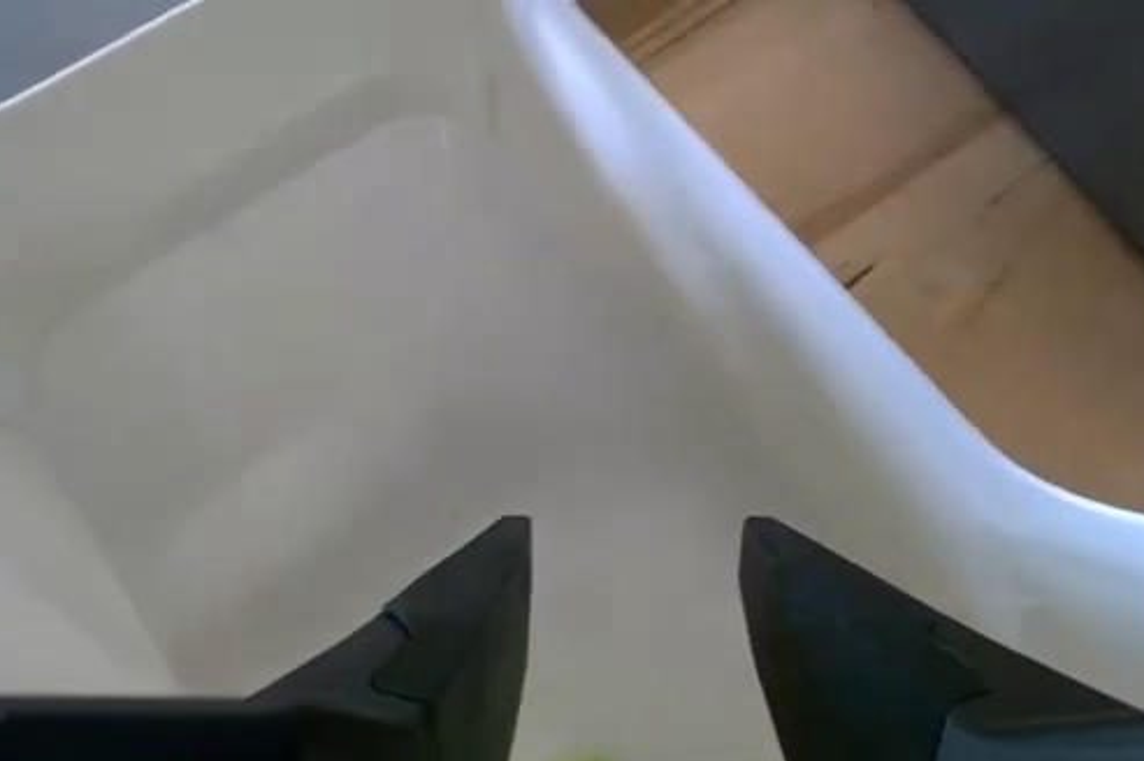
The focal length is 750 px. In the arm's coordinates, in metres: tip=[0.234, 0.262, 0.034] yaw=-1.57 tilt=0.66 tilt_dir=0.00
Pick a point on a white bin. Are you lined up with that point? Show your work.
White bin: pixel (298, 395)
Going straight down, the gripper lands at: (631, 586)
Error right in the picture ≈ -0.071 m
Error up in the picture ≈ 0.039 m
Picture right, in the arm's axes = (cos(yaw), sin(yaw)) = (cos(-1.57), sin(-1.57)) = (0.001, -1.000)
Picture up, in the arm's axes = (-sin(yaw), cos(yaw)) = (1.000, 0.001)
Move = error right × picture right + error up × picture up = -0.071 × (0.001, -1.000) + 0.039 × (1.000, 0.001) = (0.039, 0.071) m
Goal = tip + move = (0.234, 0.262) + (0.039, 0.071) = (0.273, 0.333) m
Distance to move = √(0.039² + 0.071²) = 0.081 m
Lined up (within 0.02 m)? 0.081 ≥ 0.02, so no
